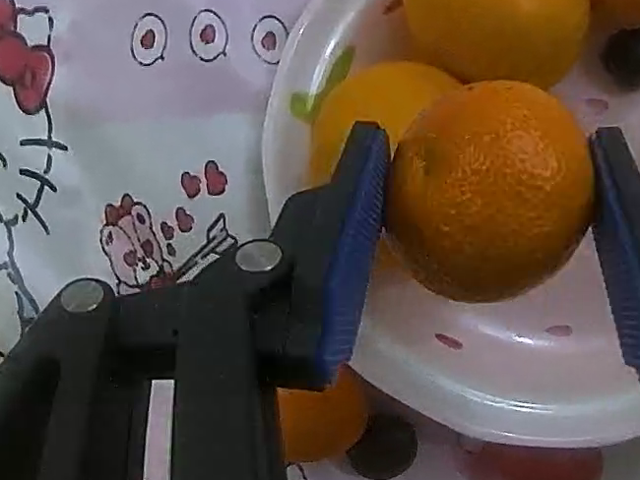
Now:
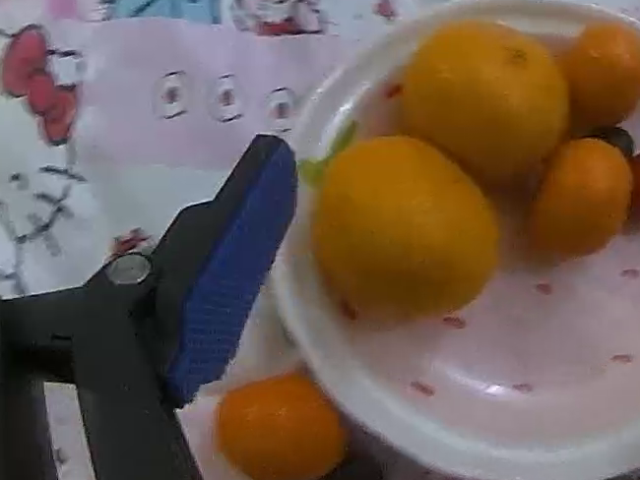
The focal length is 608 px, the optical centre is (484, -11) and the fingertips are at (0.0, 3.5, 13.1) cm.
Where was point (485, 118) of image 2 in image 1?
[495, 29]
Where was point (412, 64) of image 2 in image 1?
out of view
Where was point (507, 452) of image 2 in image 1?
[545, 408]
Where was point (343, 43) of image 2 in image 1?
out of view
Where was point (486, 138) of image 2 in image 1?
[498, 52]
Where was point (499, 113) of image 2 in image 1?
[511, 22]
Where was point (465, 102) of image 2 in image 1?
[471, 13]
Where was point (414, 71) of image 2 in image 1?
out of view
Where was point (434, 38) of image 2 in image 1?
out of view
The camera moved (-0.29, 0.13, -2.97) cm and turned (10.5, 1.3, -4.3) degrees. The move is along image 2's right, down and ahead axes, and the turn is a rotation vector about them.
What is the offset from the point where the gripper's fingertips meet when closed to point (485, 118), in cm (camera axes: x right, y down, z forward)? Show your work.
In image 1: (495, 29)
Lens distortion: small
Corrected for the turn = (495, 29) rotated by (-10.5, -1.3, 4.3) degrees = (474, 144)
Parallax in y = 144 - 118 = 26 px
Pixels from centre = 144 - (-11) = 155 px
Depth = (focal length * move down - pixels from centre * move ahead) / parallax = (608 * 0.13 - 155 * (-2.97)) / 26 = (79.04 - (-460.35)) / 26 = 539.39 / 26 = 20.7 cm
Right of the camera = (x - centre x) * depth / focal length = (485 - 484) * 20.7 / 608 = 0.0 cm
Down from the camera = (y - centre y) * depth / focal length = (118 - (-11)) * 20.7 / 608 = 4.4 cm
Offset = (right, down, depth) - fingertips = (0.0, 4.4, 20.7) - (0.0, 3.5, 13.1) = (0.0, 0.9, 7.6) cm
Between the fingers? no
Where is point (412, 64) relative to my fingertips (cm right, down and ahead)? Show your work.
In image 1: out of view, so can't triangulate
Depth ~ 22.0 cm
Right of the camera = (x - centre x) * depth / focal length = (412 - 484) * 22.0 / 608 = -2.6 cm
Down from the camera = (y - centre y) * depth / focal length = (64 - (-11)) * 22.0 / 608 = 2.7 cm
Offset = (right, down, depth) - fingertips = (-2.6, 2.7, 22.0) - (0.0, 3.5, 13.1) = (-2.6, -0.8, 8.9) cm
Between the fingers? no
